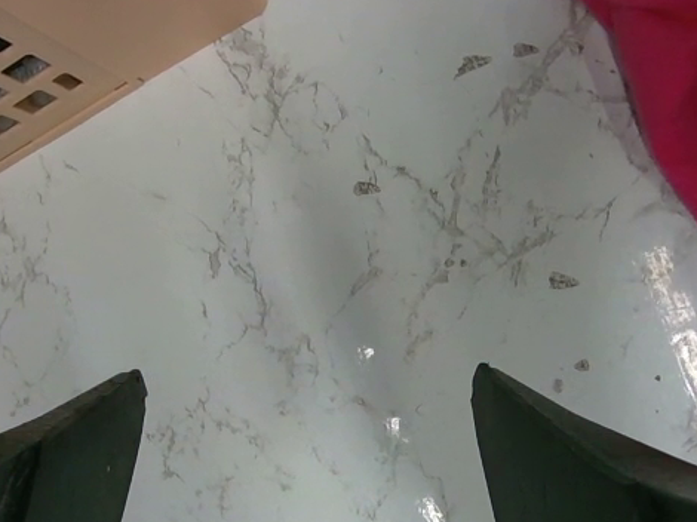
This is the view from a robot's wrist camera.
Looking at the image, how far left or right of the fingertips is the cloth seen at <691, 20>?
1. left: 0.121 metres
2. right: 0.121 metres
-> 2.
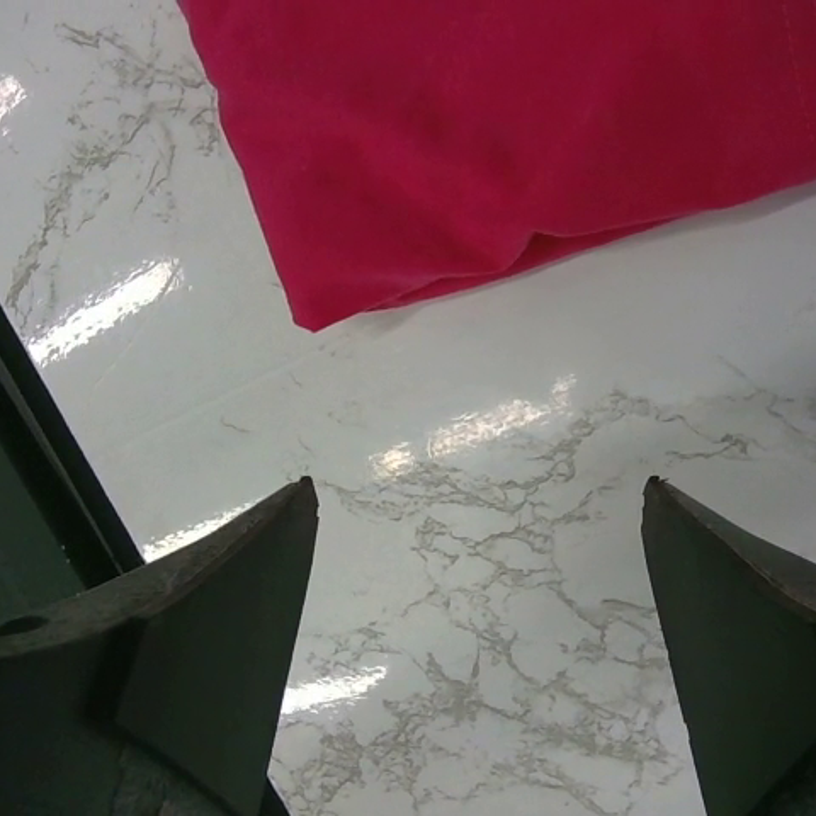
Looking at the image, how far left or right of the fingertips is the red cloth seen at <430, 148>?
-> left: 0.013 metres
